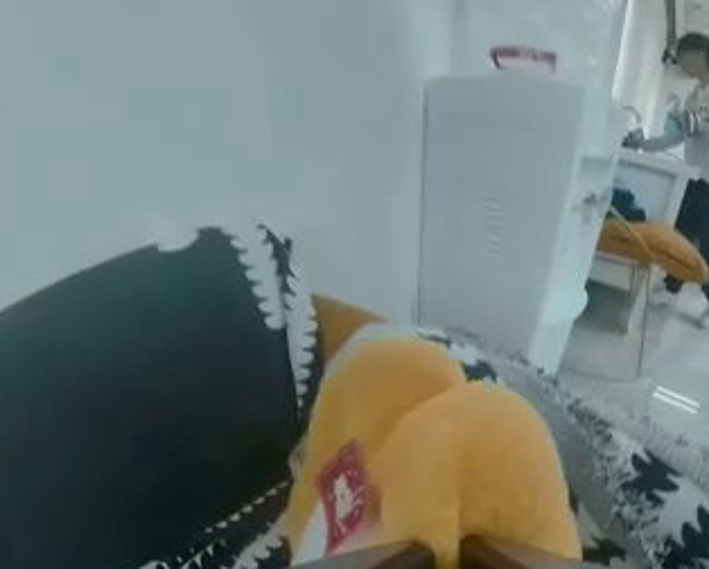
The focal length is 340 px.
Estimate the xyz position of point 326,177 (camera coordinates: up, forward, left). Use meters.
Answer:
(0.159, 0.528, 0.044)

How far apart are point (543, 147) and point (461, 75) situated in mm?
189

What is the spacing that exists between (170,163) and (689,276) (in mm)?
1416

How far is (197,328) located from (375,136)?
404 mm

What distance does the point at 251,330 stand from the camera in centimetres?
39.4

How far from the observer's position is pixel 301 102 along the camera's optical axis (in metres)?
0.465

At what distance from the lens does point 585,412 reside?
0.226 metres

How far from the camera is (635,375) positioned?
106.5 centimetres

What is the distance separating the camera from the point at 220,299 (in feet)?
1.245

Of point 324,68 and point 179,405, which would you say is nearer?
point 179,405

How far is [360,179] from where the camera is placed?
0.574m

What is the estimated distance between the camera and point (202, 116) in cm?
38.3

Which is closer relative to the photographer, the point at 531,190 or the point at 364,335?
the point at 364,335

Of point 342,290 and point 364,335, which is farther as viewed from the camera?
point 342,290

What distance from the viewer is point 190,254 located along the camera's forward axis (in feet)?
1.225

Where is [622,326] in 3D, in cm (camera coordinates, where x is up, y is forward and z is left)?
(-15.5, 141.4, -135.6)

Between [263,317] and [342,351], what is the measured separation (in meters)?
0.099

